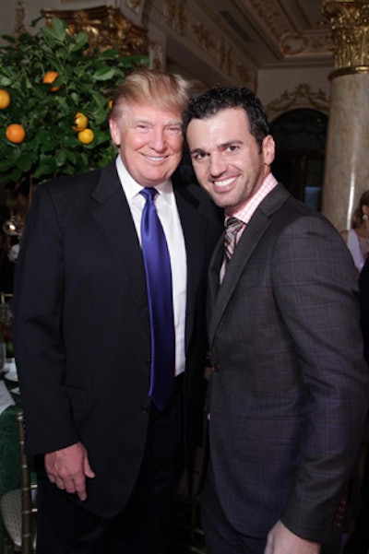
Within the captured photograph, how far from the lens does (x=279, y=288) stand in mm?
1087

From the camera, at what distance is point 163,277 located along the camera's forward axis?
1473mm

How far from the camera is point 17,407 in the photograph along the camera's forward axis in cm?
174

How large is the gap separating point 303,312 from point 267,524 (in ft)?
1.85

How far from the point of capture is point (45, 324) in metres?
1.36

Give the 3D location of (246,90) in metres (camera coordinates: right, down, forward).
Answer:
(0.15, -0.45, 1.26)

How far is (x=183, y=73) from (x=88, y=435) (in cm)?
796

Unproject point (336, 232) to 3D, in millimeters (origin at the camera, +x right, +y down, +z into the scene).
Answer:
(317, -92, 1097)

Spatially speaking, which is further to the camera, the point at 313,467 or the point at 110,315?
the point at 110,315

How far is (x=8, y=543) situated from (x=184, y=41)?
623cm

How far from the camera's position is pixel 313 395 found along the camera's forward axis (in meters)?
1.09

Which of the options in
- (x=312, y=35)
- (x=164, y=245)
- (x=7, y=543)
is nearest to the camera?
(x=164, y=245)

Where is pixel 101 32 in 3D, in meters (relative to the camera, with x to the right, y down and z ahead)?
(-0.69, -2.01, 4.33)

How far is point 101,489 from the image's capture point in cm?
146

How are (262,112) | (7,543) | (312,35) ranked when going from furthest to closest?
(312,35) → (7,543) → (262,112)

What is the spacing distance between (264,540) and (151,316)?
62 cm

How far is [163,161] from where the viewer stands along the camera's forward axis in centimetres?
149

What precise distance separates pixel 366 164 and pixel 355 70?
0.86 metres

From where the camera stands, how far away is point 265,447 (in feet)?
3.98

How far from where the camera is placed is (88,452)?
146 centimetres

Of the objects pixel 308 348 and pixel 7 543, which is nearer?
pixel 308 348

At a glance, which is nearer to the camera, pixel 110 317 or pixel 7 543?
pixel 110 317

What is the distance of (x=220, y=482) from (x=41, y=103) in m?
1.33
